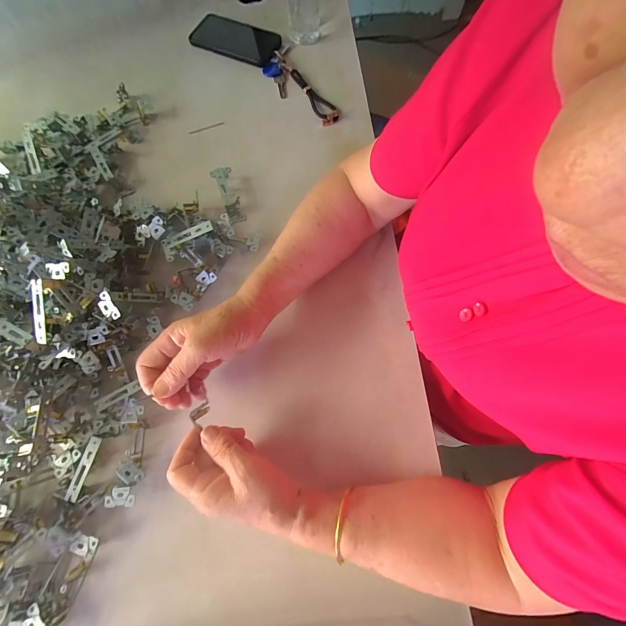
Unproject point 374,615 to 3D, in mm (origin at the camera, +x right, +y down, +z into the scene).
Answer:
(65, 321, 313)

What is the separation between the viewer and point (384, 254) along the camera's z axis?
434 millimetres

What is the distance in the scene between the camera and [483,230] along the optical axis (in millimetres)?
240

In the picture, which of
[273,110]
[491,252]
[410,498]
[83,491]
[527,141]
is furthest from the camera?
[273,110]

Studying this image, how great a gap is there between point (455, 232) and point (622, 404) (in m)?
0.161

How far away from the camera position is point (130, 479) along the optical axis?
33.4 centimetres

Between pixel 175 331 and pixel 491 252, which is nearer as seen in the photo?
pixel 491 252

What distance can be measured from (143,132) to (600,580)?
759 mm

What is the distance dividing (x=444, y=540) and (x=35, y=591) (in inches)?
17.07

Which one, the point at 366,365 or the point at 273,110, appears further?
the point at 273,110

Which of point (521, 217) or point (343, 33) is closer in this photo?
point (521, 217)

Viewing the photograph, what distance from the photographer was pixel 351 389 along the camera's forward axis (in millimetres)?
376

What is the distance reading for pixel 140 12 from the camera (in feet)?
1.857

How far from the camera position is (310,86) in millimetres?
528

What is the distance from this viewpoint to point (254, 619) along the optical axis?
31.2 cm

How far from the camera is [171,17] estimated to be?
59.8cm

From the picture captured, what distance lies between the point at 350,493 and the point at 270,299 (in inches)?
8.86

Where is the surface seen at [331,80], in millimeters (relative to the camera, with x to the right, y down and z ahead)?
(34, -417, 531)

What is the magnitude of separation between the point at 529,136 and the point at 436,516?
331mm

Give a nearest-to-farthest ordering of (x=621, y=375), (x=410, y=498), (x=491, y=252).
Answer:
(x=621, y=375)
(x=491, y=252)
(x=410, y=498)

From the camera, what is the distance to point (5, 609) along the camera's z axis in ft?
0.979

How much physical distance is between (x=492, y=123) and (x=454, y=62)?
5.6cm

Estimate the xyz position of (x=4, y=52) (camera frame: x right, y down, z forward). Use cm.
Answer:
(-55.0, -46.3, 52.7)
